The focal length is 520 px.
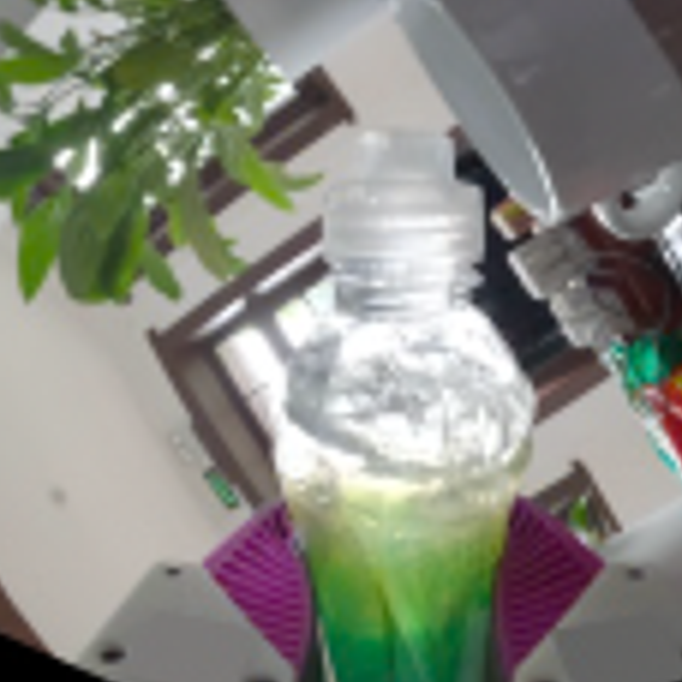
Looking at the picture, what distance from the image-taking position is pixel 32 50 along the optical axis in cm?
46.8

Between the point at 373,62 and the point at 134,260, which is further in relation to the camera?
the point at 373,62

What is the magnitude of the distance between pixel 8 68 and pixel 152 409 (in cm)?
370.1

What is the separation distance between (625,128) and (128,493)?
3596 millimetres

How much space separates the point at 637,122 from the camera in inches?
3.80

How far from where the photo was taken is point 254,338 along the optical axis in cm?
395.4

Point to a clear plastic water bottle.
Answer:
(403, 421)

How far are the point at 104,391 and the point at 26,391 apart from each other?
0.743 meters

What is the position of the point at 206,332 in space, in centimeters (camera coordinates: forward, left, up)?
(386.6, 101.9, 5.1)

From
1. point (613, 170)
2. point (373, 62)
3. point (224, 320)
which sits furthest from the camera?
point (224, 320)

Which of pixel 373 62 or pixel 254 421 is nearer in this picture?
pixel 373 62

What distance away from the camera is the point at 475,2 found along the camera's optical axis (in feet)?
0.292

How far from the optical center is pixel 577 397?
10.223ft

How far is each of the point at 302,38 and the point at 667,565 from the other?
55.6 cm

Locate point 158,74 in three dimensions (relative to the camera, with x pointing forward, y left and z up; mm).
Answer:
(403, 170, 230)

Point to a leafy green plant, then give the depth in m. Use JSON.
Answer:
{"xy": [134, 122], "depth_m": 0.476}

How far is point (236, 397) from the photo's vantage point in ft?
13.251

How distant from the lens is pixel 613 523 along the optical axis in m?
3.122

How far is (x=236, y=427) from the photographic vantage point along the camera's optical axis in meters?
3.922
